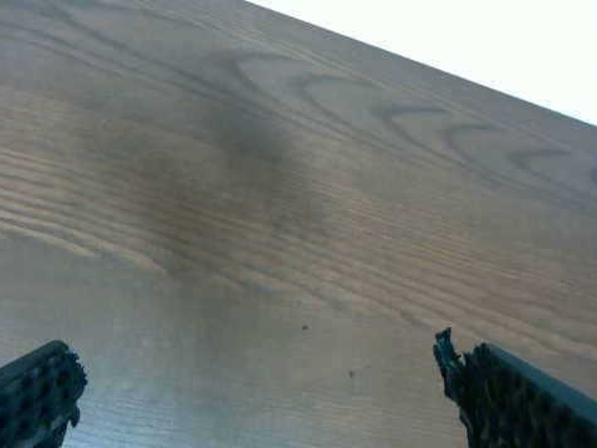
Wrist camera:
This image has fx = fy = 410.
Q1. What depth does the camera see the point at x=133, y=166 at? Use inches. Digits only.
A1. 15.1

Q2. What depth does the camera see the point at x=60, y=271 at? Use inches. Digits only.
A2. 13.1

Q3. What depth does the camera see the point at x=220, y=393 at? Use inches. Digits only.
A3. 13.6

